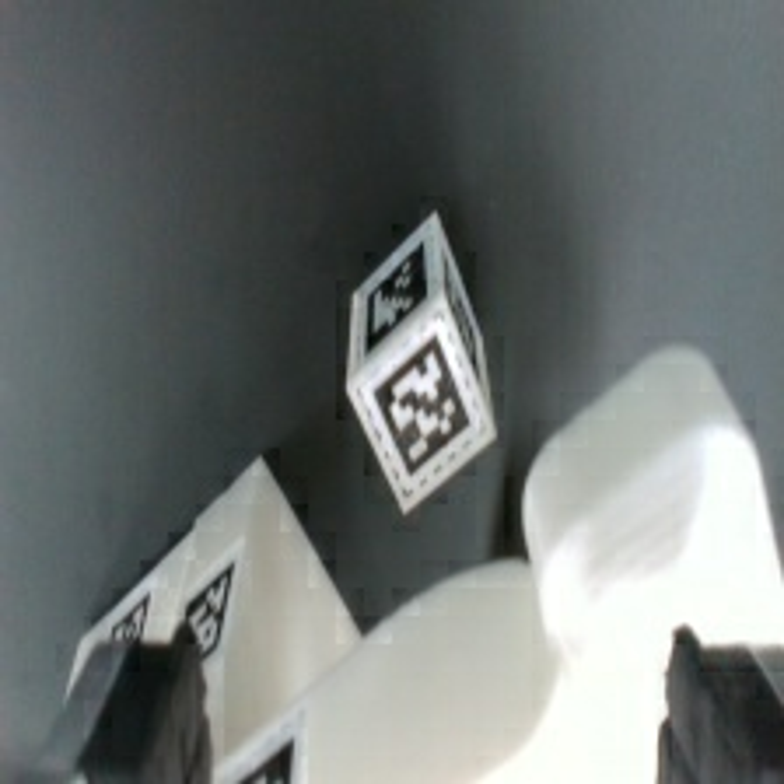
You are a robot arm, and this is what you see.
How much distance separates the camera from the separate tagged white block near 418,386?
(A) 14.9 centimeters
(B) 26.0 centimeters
A
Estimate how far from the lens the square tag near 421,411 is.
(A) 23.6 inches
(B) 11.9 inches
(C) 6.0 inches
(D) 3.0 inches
C
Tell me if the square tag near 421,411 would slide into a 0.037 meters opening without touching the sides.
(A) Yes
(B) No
A
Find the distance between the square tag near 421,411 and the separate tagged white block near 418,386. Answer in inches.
0.2 inches
